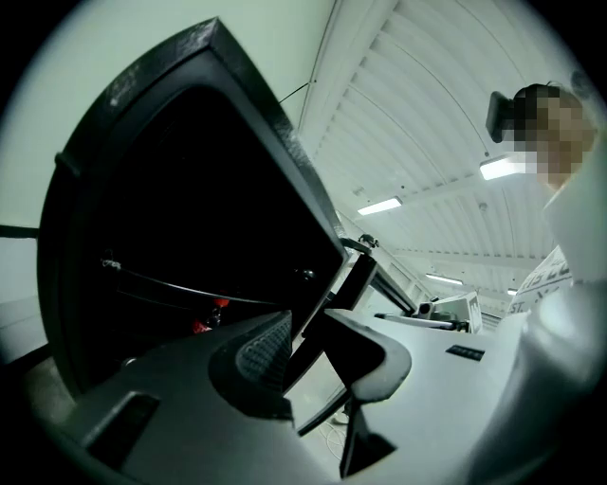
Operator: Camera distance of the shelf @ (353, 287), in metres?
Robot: I'd say 0.264 metres.
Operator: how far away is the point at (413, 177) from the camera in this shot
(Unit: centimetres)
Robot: Estimated at 167.6 centimetres.
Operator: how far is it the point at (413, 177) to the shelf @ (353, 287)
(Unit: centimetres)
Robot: Close to 228.1 centimetres.
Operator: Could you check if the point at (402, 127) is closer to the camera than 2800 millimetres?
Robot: Yes.
